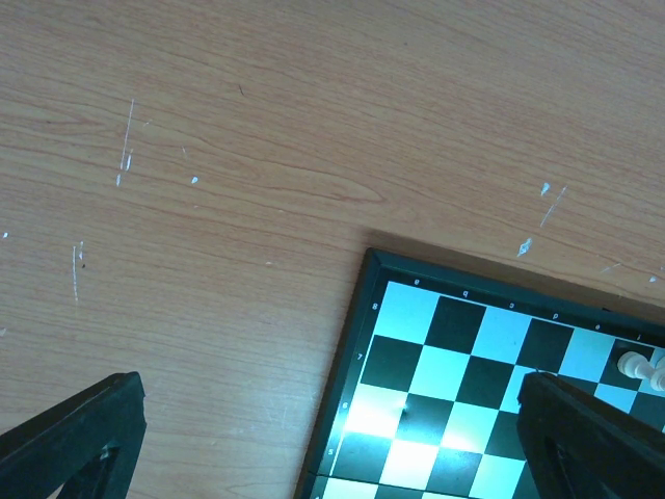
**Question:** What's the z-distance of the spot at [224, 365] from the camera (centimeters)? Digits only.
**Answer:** 24.5

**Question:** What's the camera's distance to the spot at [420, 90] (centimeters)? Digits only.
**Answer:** 23.3

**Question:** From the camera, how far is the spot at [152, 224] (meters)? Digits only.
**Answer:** 0.225

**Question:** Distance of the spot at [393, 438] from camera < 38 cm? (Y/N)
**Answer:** Y.

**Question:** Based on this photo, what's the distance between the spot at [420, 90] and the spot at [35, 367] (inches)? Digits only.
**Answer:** 10.7

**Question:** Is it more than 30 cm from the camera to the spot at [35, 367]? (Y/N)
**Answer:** N.

